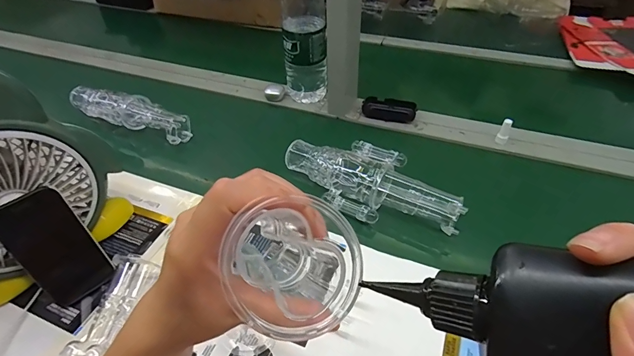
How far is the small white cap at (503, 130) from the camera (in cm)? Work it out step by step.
Edge pixels: (510, 119), (499, 144)
Actual size ≈ 5.2 cm
Apparent size = √((510 - 499)² + (144 - 119)²) = 27 px
Focal length ≈ 360 px
Depth = focal length · actual size / apparent size = 360 · 5.2 / 27 = 69.3 cm
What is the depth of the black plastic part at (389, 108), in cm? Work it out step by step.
Edge pixels: (361, 106), (416, 112)
Actual size ≈ 11.8 cm
Apparent size = √((416 - 361)² + (112 - 106)²) = 55 px
Depth = focal length · actual size / apparent size = 360 · 11.8 / 55 = 77.2 cm
